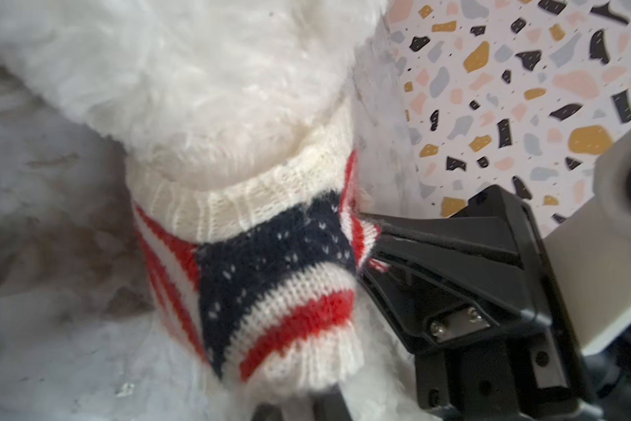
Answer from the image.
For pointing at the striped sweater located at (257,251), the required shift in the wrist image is up.
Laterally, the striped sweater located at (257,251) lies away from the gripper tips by 0.01 m left.
